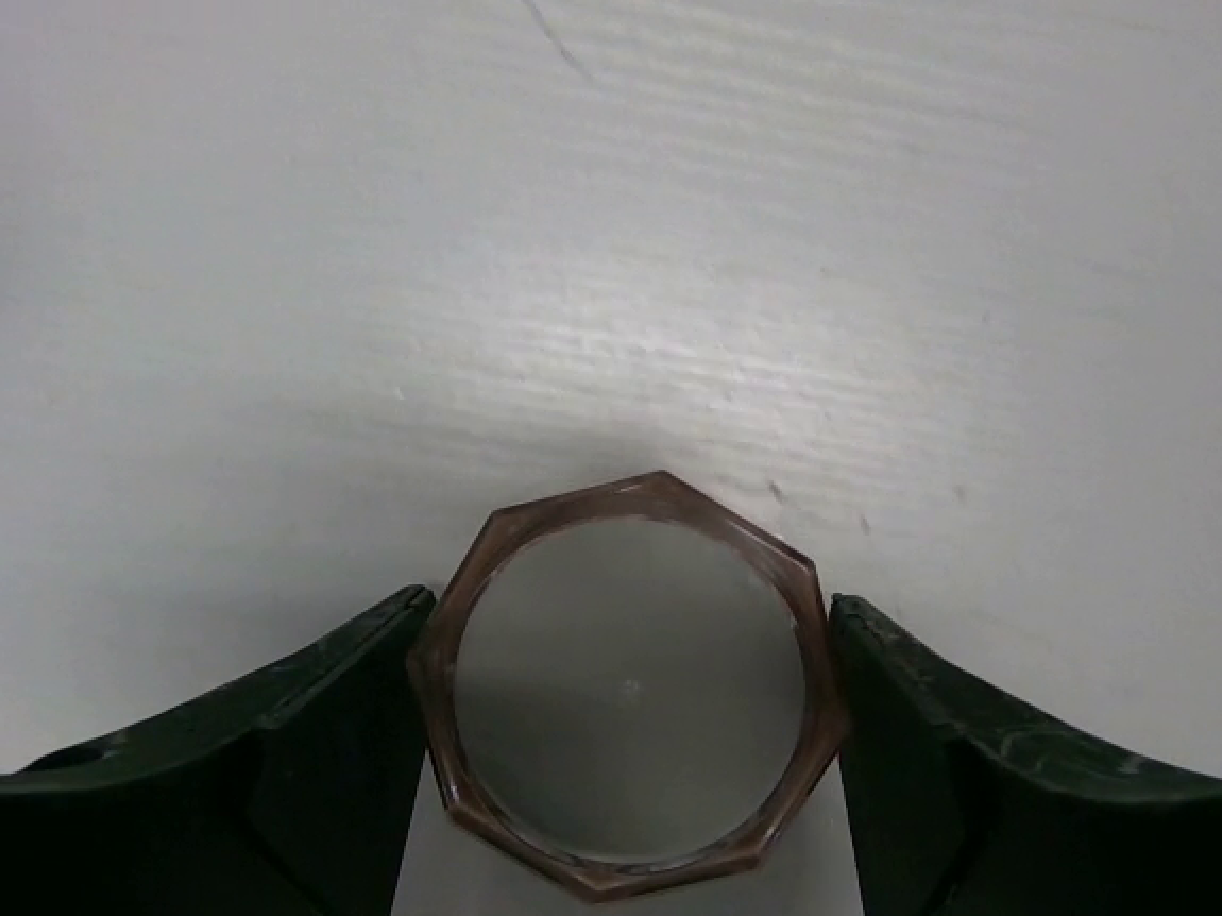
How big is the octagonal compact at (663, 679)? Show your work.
Physical size ~ 6.1 cm
Edges: (428, 735), (827, 641)
Size in pixels = sqrt((827 - 428)**2 + (735 - 641)**2) = 410 px
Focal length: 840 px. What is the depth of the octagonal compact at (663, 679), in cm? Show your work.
Depth = focal length * physical size / size in pixels = 840 * 6.1 / 410 = 12.5 cm
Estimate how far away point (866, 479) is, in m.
0.16
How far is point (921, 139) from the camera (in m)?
0.15
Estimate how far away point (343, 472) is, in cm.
15.1
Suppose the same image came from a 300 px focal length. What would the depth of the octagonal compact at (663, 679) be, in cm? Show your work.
Depth = focal length * physical size / size in pixels = 300 * 6.1 / 410 = 4.5 cm
